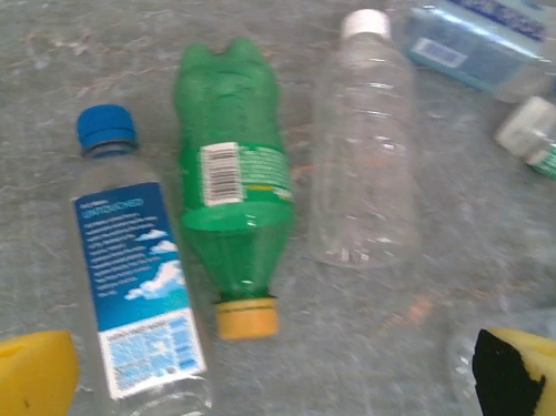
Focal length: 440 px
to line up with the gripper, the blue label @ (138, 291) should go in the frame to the right.
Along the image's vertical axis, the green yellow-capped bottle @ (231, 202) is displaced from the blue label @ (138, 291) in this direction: up.
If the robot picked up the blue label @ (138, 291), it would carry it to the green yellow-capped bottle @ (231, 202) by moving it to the right in the frame.
